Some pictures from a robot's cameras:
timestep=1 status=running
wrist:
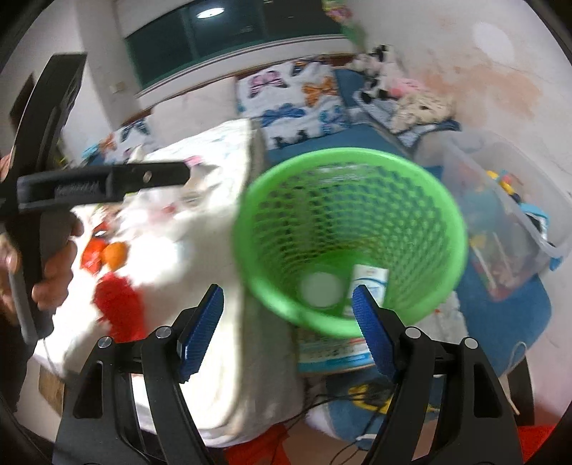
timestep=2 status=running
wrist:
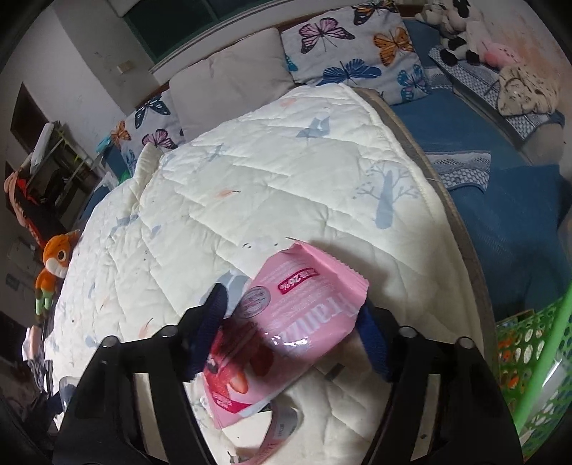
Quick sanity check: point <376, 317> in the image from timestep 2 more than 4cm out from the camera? yep
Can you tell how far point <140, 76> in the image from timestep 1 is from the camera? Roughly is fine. 145cm
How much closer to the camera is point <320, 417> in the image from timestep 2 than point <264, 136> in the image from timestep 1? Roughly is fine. 43cm
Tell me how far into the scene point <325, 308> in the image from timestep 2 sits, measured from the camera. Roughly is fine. 9cm
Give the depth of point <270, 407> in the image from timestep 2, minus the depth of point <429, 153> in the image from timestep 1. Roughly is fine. -60cm
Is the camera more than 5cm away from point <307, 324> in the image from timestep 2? yep
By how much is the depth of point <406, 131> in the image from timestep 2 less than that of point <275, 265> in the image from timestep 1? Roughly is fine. 12cm
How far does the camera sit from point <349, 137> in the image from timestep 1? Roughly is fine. 105cm
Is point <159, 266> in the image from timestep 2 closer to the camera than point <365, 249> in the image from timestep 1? yep
